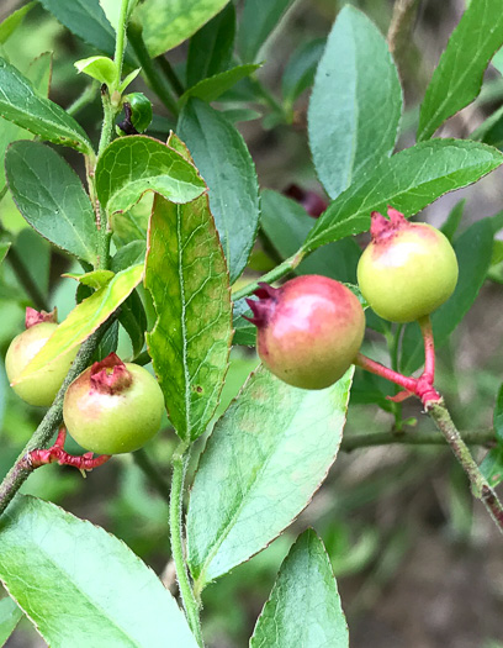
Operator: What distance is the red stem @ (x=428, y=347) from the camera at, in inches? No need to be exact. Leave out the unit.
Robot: 4
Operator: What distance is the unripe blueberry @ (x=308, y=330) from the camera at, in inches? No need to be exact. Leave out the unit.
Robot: 4
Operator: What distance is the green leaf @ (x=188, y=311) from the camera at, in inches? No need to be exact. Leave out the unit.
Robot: 4
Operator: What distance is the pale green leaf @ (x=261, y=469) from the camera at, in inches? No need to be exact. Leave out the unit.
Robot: 5
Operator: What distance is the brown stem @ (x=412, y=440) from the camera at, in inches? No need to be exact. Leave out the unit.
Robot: 6
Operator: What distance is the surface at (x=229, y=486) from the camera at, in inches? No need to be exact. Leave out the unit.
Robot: 5
